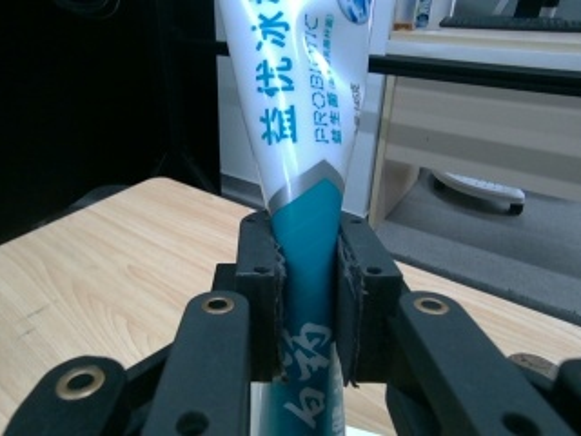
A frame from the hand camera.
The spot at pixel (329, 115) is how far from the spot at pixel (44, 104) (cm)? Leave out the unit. 136
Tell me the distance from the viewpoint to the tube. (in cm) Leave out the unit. 9
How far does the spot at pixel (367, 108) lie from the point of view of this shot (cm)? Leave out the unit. 144
